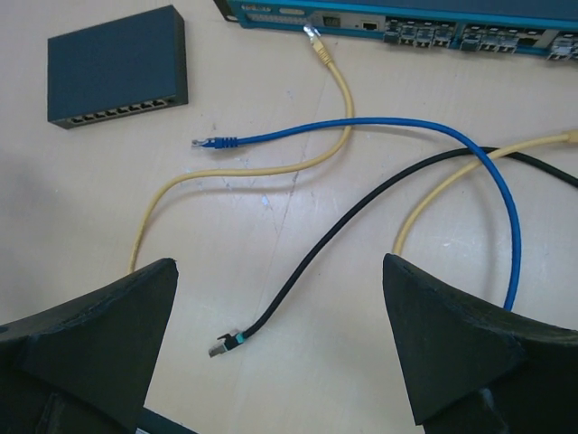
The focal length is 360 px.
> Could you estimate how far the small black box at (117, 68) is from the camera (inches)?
I'd say 14.6 inches.
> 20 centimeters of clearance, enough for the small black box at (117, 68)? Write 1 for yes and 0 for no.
1
